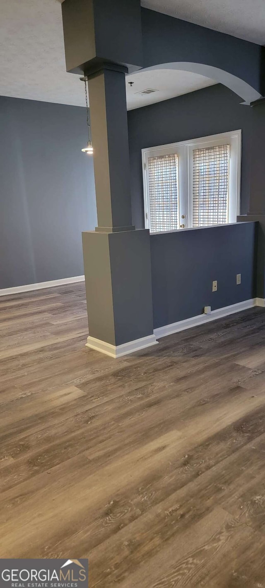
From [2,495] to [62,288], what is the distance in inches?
185

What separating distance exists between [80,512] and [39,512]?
18 cm

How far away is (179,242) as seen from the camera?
154 inches

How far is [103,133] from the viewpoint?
317 centimetres

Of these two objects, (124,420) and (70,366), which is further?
(70,366)

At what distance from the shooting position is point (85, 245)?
3.53 m

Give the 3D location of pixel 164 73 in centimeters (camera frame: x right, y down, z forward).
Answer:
(38, -267, 488)

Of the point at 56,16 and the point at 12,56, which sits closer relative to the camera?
the point at 56,16

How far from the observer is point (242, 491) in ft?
6.02

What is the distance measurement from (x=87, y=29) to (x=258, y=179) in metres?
2.49

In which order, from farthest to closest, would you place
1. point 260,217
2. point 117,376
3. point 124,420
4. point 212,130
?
1. point 212,130
2. point 260,217
3. point 117,376
4. point 124,420

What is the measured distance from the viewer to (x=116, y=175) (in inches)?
128

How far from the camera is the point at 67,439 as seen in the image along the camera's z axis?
2301 millimetres

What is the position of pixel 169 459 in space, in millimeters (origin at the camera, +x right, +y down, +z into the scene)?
(194, 854, 2086)

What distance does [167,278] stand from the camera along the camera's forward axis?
3.86 metres

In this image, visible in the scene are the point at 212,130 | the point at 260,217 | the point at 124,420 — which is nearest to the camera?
the point at 124,420

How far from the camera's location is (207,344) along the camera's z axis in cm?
361

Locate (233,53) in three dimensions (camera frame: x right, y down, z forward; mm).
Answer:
(981, -2338, 3928)

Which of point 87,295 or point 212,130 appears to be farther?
point 212,130

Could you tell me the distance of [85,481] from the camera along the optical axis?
196 cm

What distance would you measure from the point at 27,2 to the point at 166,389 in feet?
10.1

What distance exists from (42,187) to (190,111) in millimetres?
2512

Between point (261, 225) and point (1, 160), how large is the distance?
3.74 metres
